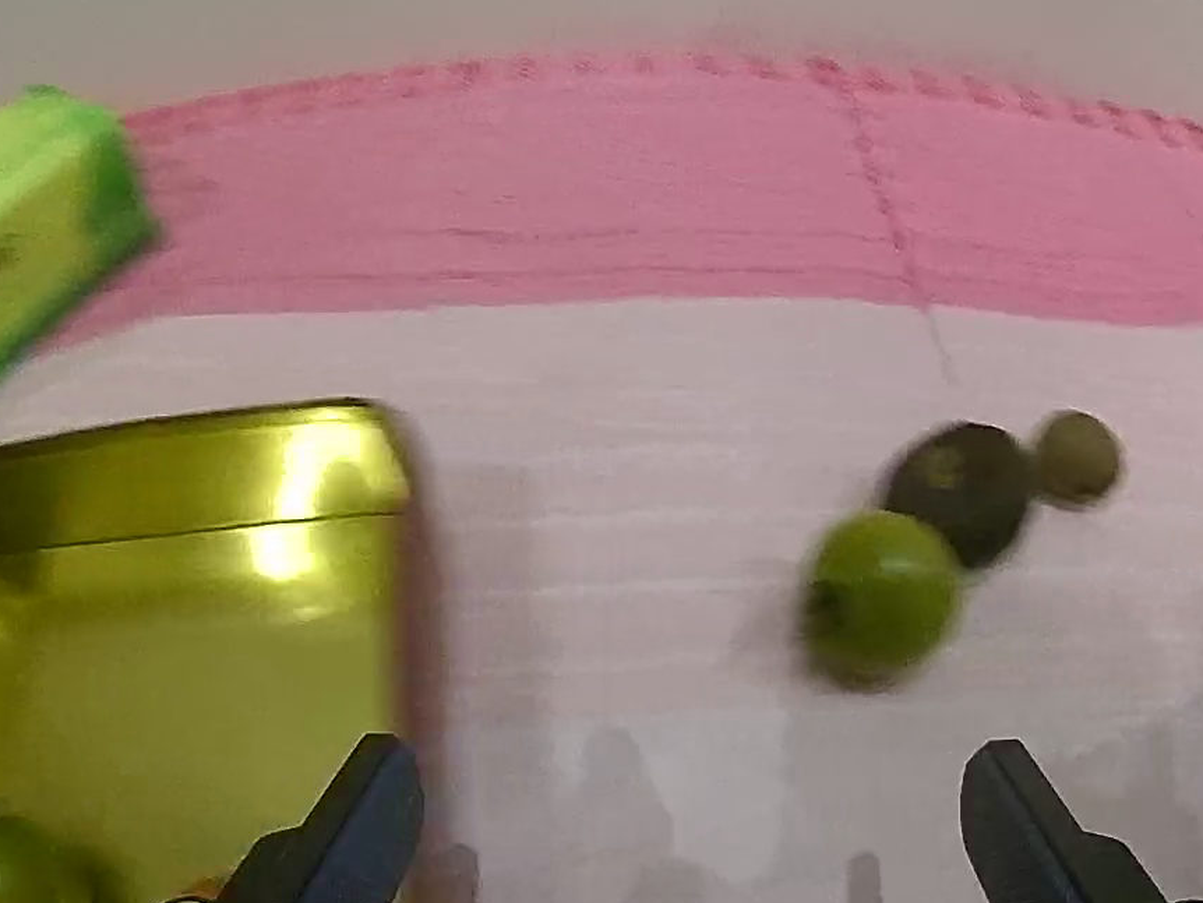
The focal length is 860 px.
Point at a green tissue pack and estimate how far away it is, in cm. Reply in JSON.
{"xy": [28, 210], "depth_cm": 21.9}
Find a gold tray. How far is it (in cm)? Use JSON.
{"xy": [137, 638], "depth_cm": 19.0}
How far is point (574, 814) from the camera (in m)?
0.179
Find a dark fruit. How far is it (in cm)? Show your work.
Position in the image: (966, 480)
Opposite edges: (914, 447), (1020, 525)
Apparent size = sqrt((1020 - 914)^2 + (525 - 447)^2) = 132 px
Actual size ≈ 3.3 cm
Depth = focal length * actual size / apparent size = 860 * 3.3 / 132 = 21.5 cm
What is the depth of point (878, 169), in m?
0.304
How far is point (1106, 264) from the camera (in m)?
0.287
